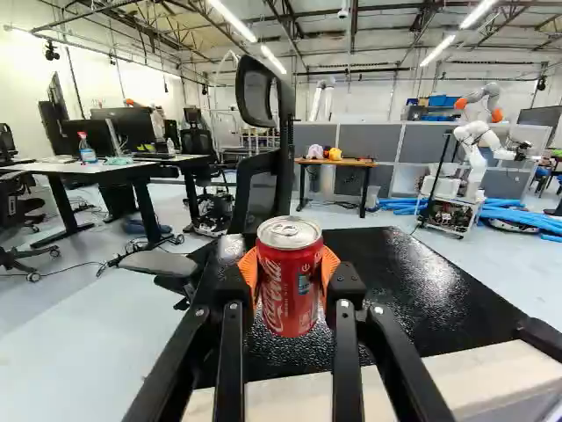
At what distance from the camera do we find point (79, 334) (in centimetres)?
115.7

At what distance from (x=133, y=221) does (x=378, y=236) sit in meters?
2.81

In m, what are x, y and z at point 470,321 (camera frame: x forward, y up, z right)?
(0.279, -0.138, 0.246)

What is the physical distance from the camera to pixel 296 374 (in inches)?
8.55

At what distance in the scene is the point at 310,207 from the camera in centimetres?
325.9

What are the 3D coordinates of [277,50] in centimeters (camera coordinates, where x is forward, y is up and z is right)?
(633.9, 514.5, -33.3)

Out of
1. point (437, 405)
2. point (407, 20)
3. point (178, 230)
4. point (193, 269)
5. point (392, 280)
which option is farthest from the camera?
point (407, 20)

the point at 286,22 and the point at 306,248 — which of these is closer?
the point at 306,248

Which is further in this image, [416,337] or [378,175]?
[378,175]

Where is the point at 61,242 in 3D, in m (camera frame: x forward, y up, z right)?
(2.175, -0.238, -2.406)

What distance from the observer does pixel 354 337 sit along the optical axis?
4.25 inches

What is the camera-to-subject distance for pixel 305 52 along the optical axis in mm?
6326

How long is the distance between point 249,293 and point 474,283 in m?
0.40

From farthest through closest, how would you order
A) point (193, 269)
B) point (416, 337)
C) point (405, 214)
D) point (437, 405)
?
point (405, 214) → point (193, 269) → point (416, 337) → point (437, 405)

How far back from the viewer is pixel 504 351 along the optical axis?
23.2 centimetres

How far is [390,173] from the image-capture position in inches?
120.64

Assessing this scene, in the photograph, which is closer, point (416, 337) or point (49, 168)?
point (416, 337)

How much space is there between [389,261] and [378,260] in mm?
20

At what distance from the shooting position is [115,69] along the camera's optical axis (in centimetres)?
571.8

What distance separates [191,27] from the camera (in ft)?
18.67

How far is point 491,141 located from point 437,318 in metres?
2.68

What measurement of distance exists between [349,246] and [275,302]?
0.33 m

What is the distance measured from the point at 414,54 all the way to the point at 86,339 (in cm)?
873.0
